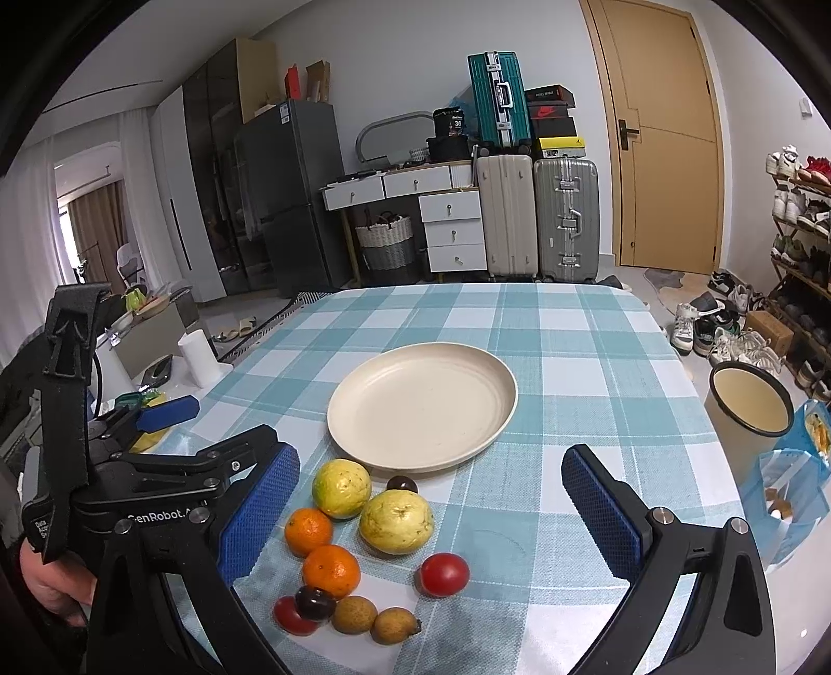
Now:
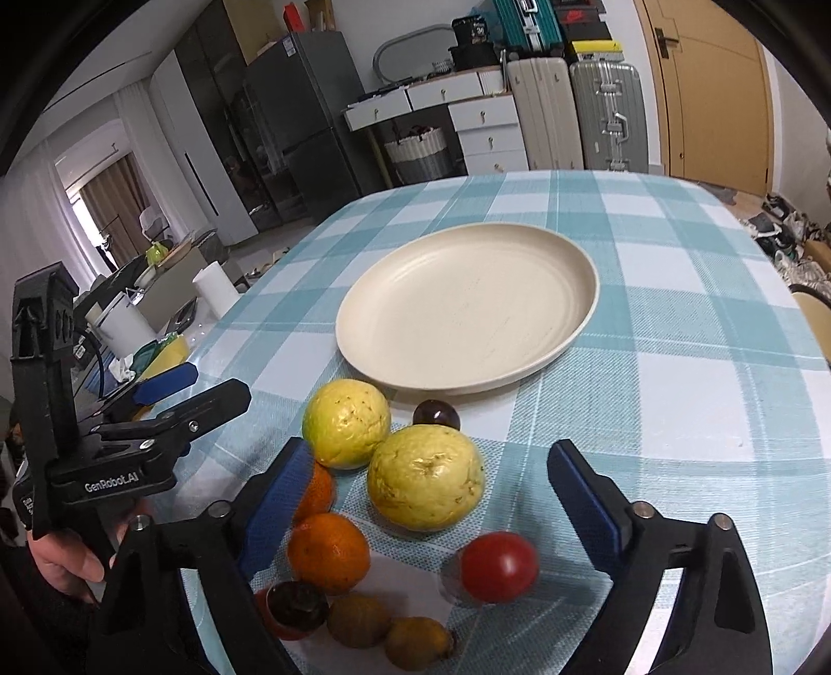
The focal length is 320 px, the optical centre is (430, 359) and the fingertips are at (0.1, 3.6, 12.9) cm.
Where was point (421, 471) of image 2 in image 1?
[397, 514]
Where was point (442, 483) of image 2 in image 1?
[409, 521]
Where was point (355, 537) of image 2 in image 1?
[351, 558]
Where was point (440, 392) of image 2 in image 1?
[404, 471]
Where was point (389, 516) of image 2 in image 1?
[375, 544]
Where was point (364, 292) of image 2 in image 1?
[347, 391]
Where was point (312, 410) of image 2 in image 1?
[322, 478]
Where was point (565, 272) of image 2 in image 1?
[496, 386]
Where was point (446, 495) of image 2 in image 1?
[412, 528]
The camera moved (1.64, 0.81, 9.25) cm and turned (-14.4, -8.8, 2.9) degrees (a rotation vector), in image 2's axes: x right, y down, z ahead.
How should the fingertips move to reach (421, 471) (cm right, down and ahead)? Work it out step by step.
Match in image 1: (397, 514)
Lens distortion: too large to triangulate
Estimated depth ≈ 11.4 cm
Right of the camera = (x − centre x) × depth / focal length = (421 − 430) × 11.4 / 320 = -0.3 cm
Down from the camera = (y − centre y) × depth / focal length = (471 − 359) × 11.4 / 320 = 4.0 cm
Offset = (right, down, depth) − fingertips = (-0.3, 4.0, 11.4) − (0.1, 3.6, 12.9) = (-0.4, 0.4, -1.5) cm
If I closed now, would that point be between the fingertips? yes
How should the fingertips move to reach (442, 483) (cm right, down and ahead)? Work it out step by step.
Match in image 1: (409, 521)
Lens distortion: too large to triangulate
Estimated depth ≈ 11.3 cm
Right of the camera ≈ 0.5 cm
Down from the camera ≈ 4.6 cm
Offset = (right, down, depth) − fingertips = (0.5, 4.6, 11.3) − (0.1, 3.6, 12.9) = (0.4, 1.0, -1.6) cm
If I closed now, would that point be between the fingertips? yes
